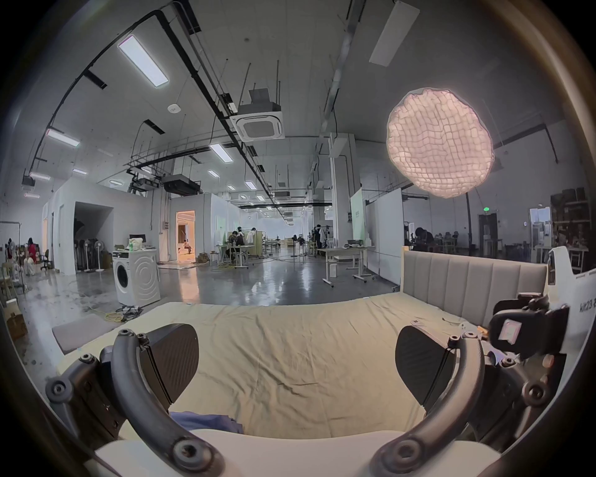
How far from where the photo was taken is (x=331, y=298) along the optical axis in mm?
2667

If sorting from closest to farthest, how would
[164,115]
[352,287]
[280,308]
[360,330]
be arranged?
1. [360,330]
2. [280,308]
3. [352,287]
4. [164,115]

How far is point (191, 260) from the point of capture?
21.653ft

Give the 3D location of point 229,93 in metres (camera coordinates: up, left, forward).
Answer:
(4.297, 2.030, 3.754)

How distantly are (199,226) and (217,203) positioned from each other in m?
1.289

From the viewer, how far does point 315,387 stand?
0.444m

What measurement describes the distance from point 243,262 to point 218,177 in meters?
4.256

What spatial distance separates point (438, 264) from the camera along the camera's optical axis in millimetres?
881

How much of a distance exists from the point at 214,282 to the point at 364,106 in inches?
266.53

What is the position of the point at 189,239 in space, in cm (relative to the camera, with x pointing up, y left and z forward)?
(0.4, 477.8, 682.9)

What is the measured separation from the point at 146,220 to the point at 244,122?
21.048ft

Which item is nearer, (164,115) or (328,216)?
(164,115)

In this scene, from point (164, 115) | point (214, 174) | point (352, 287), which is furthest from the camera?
point (214, 174)

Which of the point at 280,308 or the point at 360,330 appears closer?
the point at 360,330

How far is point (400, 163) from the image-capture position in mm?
1216

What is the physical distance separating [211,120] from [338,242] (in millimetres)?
6268

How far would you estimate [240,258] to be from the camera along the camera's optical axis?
5860mm

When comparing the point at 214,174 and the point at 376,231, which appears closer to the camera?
the point at 376,231

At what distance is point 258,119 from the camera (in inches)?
112.71

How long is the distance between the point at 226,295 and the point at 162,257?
210.42 inches

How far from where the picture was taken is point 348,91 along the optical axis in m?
3.807

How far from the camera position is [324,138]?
20.978 feet

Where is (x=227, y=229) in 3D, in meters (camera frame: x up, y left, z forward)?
(0.458, 3.256, 7.649)
